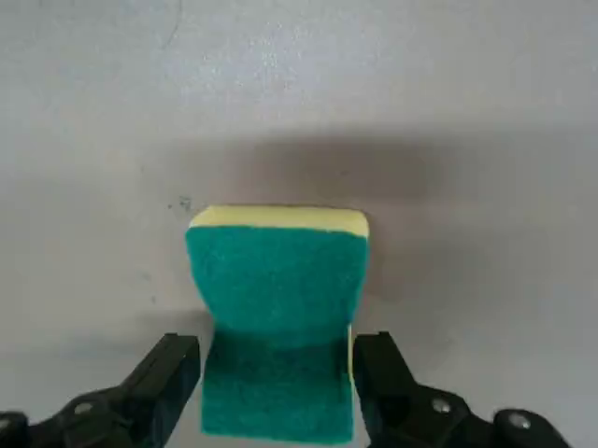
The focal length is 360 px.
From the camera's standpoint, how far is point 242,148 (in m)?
0.150

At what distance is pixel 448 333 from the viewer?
0.169m

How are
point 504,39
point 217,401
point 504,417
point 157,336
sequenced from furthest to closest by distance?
point 157,336
point 217,401
point 504,39
point 504,417

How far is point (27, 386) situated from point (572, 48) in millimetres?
298

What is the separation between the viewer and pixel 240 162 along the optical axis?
152 mm

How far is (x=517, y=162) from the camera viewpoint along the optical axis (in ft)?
0.473

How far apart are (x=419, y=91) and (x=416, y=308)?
94 millimetres

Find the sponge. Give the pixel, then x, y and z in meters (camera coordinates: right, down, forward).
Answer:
[280,289], at (-0.008, 0.024, 0.140)

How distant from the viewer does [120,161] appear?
0.510 feet

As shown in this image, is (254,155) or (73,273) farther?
(73,273)

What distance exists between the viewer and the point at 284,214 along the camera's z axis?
0.145 metres

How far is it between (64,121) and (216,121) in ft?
0.217

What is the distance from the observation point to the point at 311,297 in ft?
0.460

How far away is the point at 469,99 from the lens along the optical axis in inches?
5.45

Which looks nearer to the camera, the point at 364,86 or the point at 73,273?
the point at 364,86

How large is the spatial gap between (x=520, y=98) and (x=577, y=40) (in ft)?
0.084

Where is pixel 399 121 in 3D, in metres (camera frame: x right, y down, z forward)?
(0.039, -0.042, 0.143)

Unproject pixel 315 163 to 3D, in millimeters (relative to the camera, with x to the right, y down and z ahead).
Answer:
(6, -27, 150)
